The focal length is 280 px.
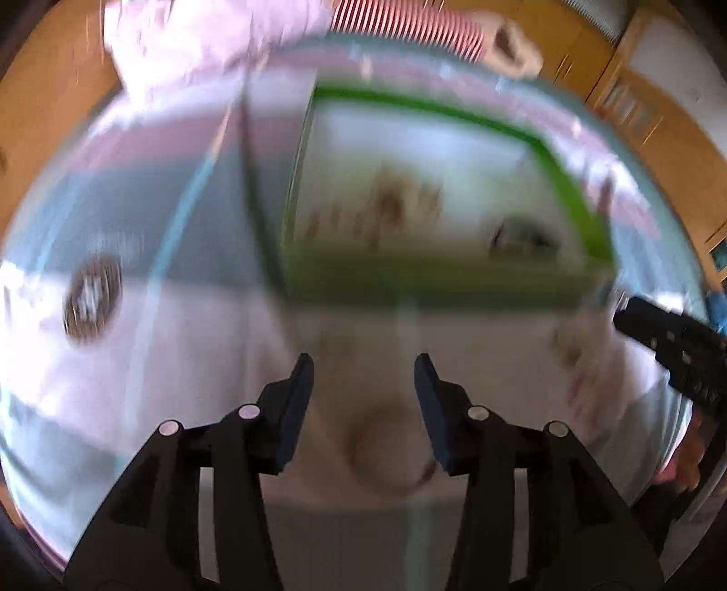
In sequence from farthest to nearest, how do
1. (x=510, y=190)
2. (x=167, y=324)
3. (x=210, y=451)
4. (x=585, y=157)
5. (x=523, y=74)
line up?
(x=523, y=74) > (x=585, y=157) > (x=510, y=190) > (x=167, y=324) > (x=210, y=451)

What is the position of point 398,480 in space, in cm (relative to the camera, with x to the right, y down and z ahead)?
(2.2, 12.0, 14.5)

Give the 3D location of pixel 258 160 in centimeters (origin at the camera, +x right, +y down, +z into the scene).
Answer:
(-10.3, -12.7, 24.2)

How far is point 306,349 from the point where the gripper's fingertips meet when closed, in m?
0.056

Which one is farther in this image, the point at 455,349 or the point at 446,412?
the point at 455,349

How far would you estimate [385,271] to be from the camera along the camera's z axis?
15.1 cm

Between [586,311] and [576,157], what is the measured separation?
1.348 ft

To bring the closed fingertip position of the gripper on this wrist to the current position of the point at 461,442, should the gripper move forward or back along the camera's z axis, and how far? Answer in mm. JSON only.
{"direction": "back", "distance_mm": 63}

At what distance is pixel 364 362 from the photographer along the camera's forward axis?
17.6 centimetres

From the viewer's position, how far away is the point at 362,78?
0.369 metres

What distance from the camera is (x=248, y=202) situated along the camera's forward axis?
21.5 cm

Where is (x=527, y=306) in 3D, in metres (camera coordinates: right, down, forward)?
(0.145, 0.015, 0.216)

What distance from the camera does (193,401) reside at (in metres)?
0.144

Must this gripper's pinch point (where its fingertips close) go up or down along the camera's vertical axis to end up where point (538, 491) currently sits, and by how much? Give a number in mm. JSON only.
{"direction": "down", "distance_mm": 20}

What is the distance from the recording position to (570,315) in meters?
0.223

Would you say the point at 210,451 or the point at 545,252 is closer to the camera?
the point at 210,451

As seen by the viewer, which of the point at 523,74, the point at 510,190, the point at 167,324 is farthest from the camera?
the point at 523,74

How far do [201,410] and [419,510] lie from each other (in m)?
0.153

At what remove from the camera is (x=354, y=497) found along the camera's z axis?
0.136 metres

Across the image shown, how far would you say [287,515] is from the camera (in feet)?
0.403

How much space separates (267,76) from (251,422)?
484 millimetres

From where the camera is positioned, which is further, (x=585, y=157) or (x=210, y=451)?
(x=585, y=157)

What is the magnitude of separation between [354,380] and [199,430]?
0.112m

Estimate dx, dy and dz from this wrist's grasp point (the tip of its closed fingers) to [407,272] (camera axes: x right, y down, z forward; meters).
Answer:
(0.025, -0.044, 0.023)

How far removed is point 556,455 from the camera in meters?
0.052

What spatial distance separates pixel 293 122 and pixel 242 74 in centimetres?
20.5

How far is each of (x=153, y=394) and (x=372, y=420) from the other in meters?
0.148
